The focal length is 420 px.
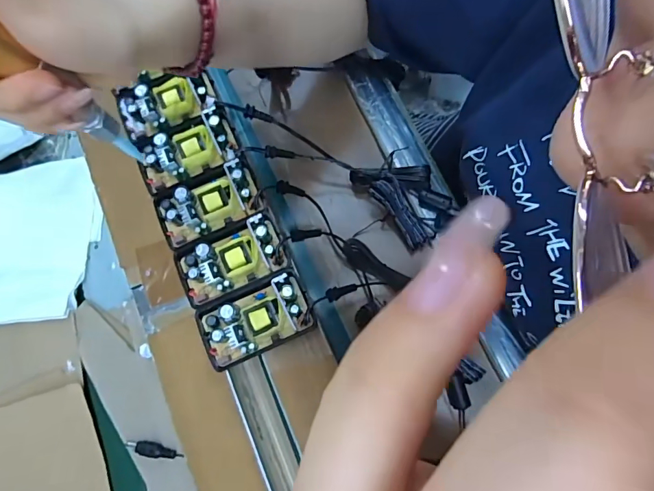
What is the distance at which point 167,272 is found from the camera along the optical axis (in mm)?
333

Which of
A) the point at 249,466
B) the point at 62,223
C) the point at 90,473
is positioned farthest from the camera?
the point at 62,223

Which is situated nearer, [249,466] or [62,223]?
[249,466]

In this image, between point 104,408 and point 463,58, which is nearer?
point 463,58

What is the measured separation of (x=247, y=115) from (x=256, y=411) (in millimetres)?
240

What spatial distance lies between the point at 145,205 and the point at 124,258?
0.047m

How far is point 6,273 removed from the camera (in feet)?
1.222

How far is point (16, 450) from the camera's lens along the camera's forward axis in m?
0.342

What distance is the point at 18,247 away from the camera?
38.0 cm

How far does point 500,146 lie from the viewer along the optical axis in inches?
12.10

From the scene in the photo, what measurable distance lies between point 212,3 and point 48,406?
1.114ft

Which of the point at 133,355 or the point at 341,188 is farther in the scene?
the point at 341,188

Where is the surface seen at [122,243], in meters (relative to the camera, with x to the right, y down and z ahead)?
(-0.164, -0.001, 0.340)

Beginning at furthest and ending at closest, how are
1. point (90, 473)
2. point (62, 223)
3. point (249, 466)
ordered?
point (62, 223) > point (90, 473) > point (249, 466)

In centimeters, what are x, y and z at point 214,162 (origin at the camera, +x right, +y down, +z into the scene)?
(-9.1, -6.8, 34.5)

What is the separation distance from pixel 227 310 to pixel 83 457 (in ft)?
0.608

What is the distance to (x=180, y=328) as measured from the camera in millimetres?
325

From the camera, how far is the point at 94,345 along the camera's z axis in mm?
365

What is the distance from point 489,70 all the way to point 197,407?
0.320m

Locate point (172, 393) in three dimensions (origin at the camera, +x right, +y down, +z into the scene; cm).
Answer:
(-11.4, 10.9, 31.3)

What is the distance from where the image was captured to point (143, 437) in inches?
13.49

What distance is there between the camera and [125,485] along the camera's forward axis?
34.3 centimetres

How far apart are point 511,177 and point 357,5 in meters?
0.172
